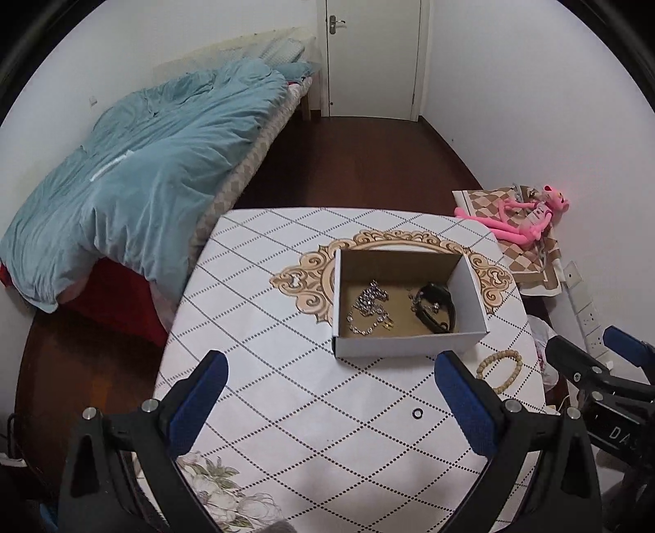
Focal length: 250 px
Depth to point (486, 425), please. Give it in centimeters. 6.0 cm
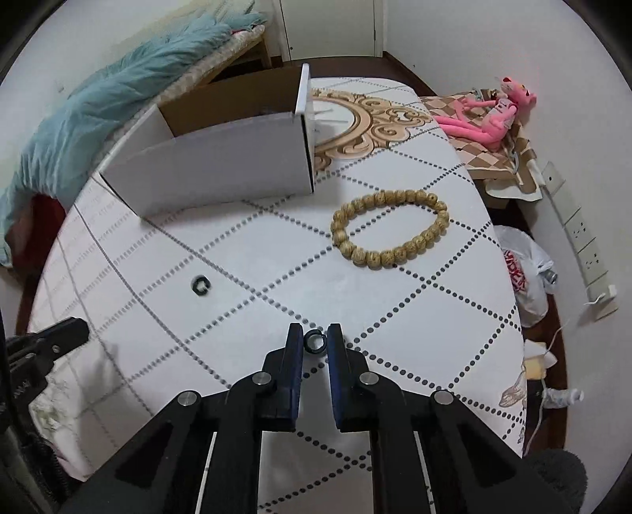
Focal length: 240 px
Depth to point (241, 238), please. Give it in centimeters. 16.9 cm
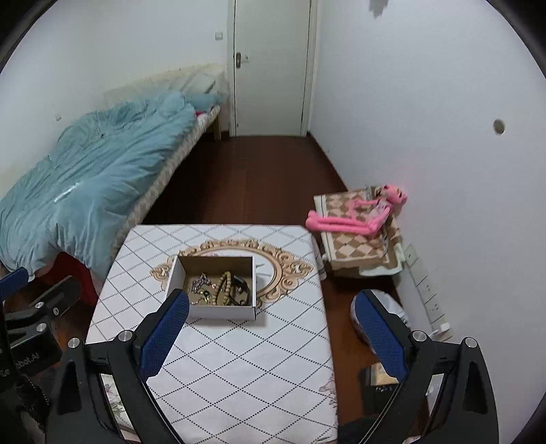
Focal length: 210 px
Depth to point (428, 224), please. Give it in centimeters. 64.7 cm
